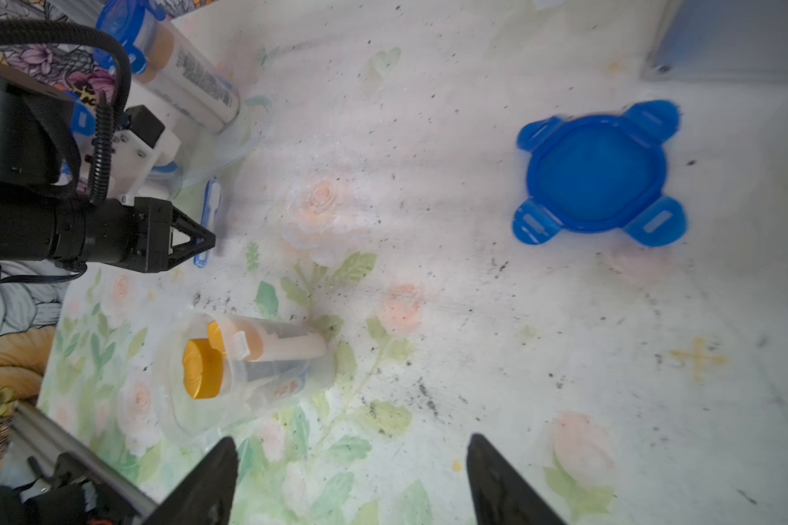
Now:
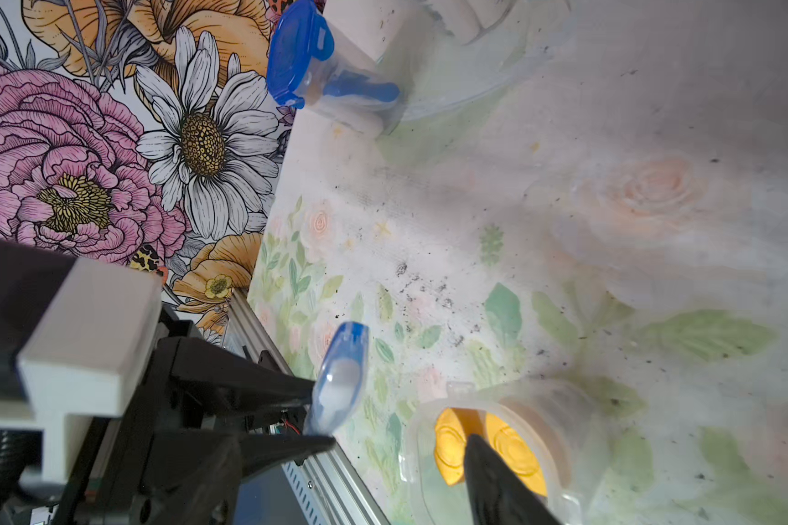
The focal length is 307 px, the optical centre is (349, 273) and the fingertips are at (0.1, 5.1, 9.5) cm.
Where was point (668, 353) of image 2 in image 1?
[345, 285]
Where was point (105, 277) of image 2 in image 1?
out of view
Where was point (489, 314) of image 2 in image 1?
[259, 306]
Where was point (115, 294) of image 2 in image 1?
out of view
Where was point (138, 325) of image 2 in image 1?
out of view
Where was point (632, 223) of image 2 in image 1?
[316, 219]
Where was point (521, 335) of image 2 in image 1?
[279, 311]
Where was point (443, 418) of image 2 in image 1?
[187, 350]
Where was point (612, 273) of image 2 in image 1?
[314, 250]
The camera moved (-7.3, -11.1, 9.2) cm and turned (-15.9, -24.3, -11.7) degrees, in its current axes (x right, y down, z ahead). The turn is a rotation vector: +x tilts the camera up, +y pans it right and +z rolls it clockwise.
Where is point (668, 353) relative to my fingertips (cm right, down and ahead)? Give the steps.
Match in image 1: (345, 285)
Lens distortion: small
Without the rotation = (345, 285) rotated by (15.9, 24.3, 11.7) degrees = (492, 208)
Shift in x = 492 - 668 = -176 px
Pixels from centre = 492 - 349 = 143 px
Depth = (focal length * move right - pixels from centre * move ahead) / shift = (307 * (-7.3) - 143 * 9.2) / (-176) = (-2241.1 - 1315.6) / (-176) = -3556.7 / (-176) = 20.2 cm
Right of the camera ≈ 21.1 cm
Down from the camera ≈ 4.9 cm
Offset = (right, down, depth) - fingertips = (21.1, 4.9, 20.2) - (0.1, 5.1, 9.5) = (21.0, -0.2, 10.7) cm
Would closing now pinch that exact spot? no
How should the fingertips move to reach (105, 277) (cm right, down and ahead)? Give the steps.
Match in image 1: out of view, so can't triangulate
Depth ≈ 8.9 cm
Right of the camera = (x - centre x) * depth / focal length = (105 - 349) * 8.9 / 307 = -7.1 cm
Down from the camera = (y - centre y) * depth / focal length = (277 - 273) * 8.9 / 307 = 0.1 cm
Offset = (right, down, depth) - fingertips = (-7.1, 0.1, 8.9) - (0.1, 5.1, 9.5) = (-7.2, -5.0, -0.6) cm
Would closing now pinch that exact spot? no
